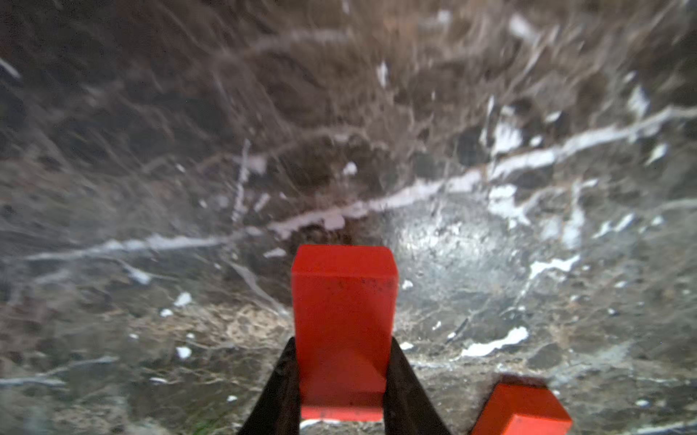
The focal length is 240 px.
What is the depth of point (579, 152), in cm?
8.7
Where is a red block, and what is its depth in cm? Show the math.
Location: (337, 345)
Edge pixels: (295, 331), (391, 334)
Span in pixels = sqrt((391 - 295)^2 + (334 - 331)^2) = 96 px
Physical span ≈ 2.8 cm
Distance = focal length * physical span / span in pixels = 240 * 2.8 / 96 = 7.0 cm
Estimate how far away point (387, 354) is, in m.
0.07
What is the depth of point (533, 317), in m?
0.11
